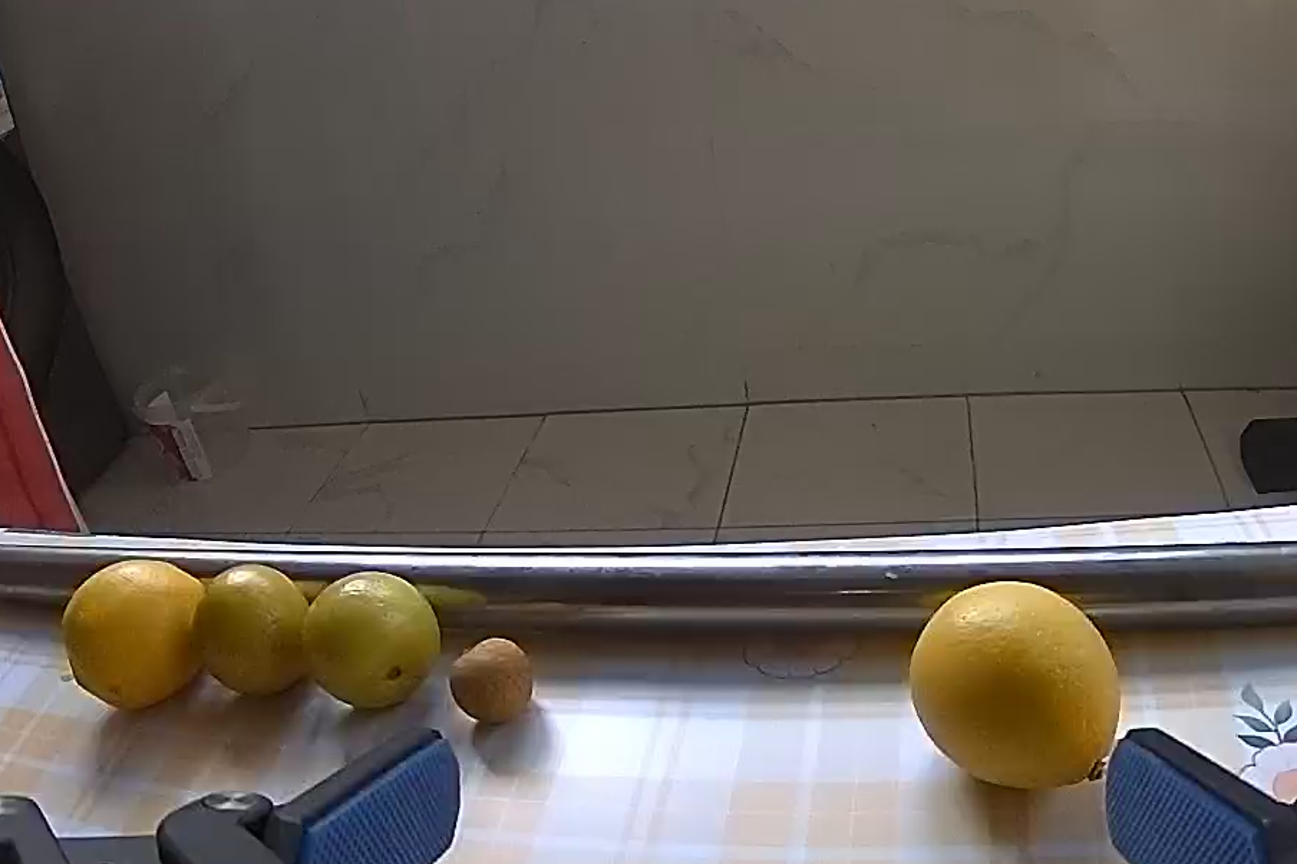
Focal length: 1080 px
If a robot that mixes up left and right were told to grab the one on the left in this view, which of the larger lone lemon near (1013, 683) or the small brown fruit near (489, 676) would it grab?

the larger lone lemon

Once the picture is given a quarter turn to the left, is the small brown fruit near (489, 676) positioned higher or lower than the larger lone lemon near (1013, 683)?

lower

